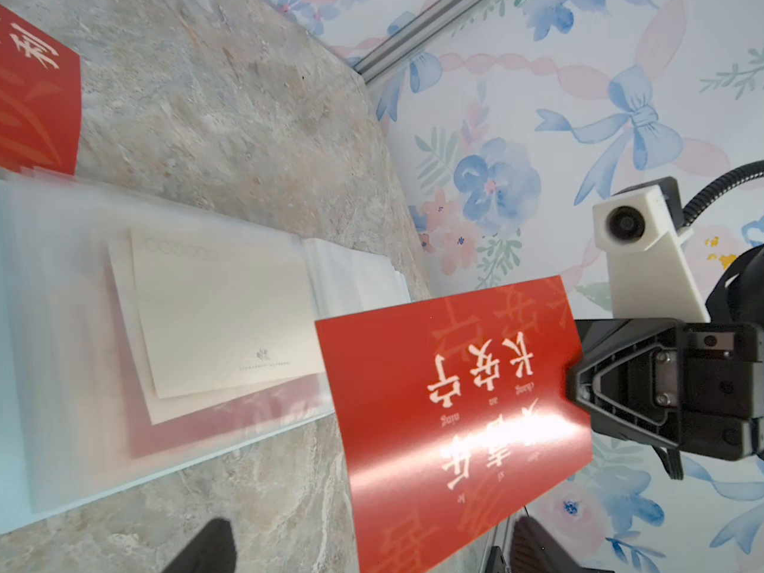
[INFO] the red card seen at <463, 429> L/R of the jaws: Right.
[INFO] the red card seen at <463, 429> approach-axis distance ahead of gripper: 5.7 centimetres.
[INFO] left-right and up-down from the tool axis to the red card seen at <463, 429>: Right 3.5 centimetres, down 2.3 centimetres.
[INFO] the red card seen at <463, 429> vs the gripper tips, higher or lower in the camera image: Higher.
